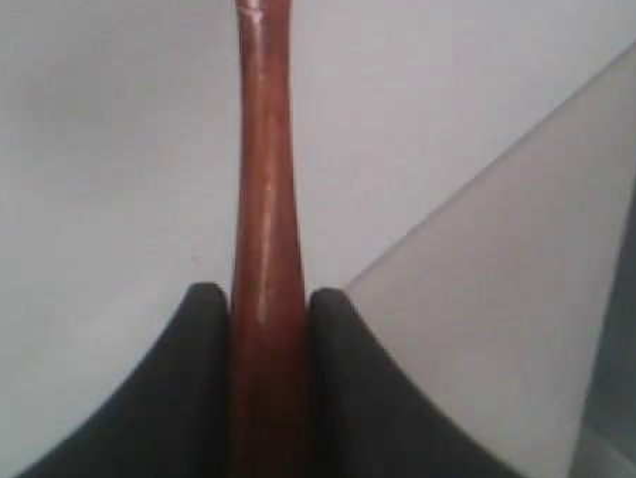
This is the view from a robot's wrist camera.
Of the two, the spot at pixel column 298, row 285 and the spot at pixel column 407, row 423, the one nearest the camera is the spot at pixel column 407, row 423.
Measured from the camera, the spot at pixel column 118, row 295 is 36.7 cm away.
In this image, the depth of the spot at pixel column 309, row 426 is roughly 10.7 cm.
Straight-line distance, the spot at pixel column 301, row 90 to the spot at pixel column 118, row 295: 15.0 cm.
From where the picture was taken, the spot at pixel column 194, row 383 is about 8.8 cm away.
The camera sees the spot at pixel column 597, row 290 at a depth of 91.1 cm.
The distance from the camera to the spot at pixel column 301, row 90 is 38.7 cm.
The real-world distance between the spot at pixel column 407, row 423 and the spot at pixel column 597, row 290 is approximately 89.5 cm.
